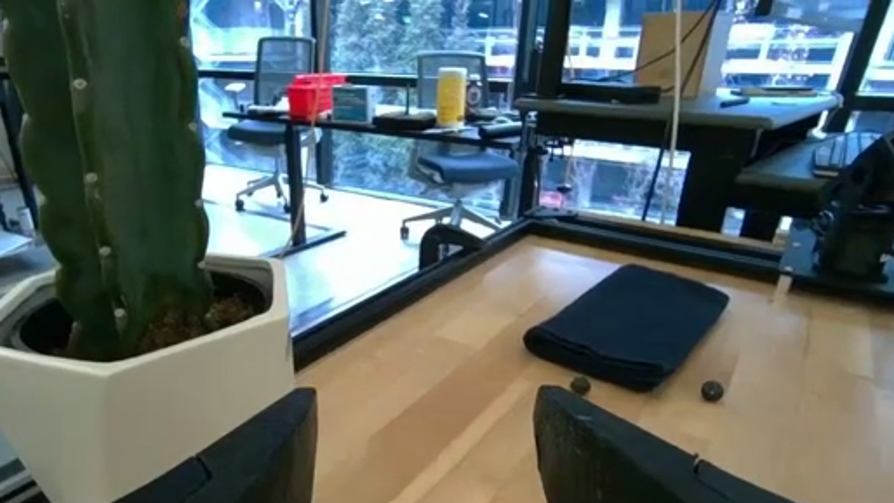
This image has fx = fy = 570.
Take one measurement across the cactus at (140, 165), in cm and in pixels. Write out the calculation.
Physical span ≈ 6.3 cm
Edges: (38, 183), (202, 155)
Span in pixels = √((202 − 38)² + (183 − 155)²) = 166 px
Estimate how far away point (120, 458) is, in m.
0.220
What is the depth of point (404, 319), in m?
0.553
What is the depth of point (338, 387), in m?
0.442
